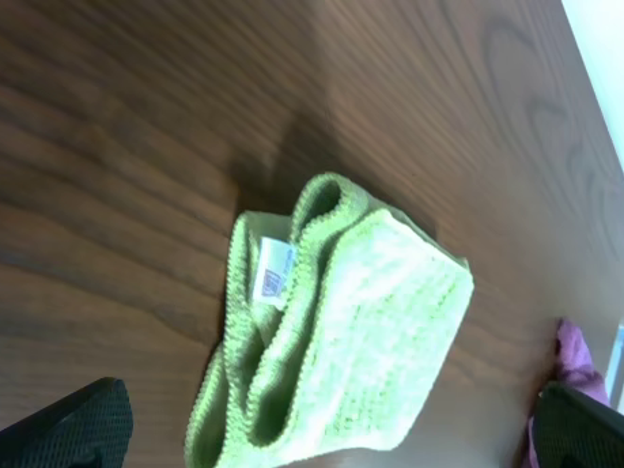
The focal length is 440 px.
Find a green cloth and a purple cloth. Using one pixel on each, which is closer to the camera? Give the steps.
Green cloth: at (322, 369), depth ≈ 18.2 cm
Purple cloth: at (577, 374), depth ≈ 57.4 cm
Depths: 18.2 < 57.4
Closer: green cloth
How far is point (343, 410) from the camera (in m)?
0.21
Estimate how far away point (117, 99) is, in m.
0.14
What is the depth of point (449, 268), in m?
0.23
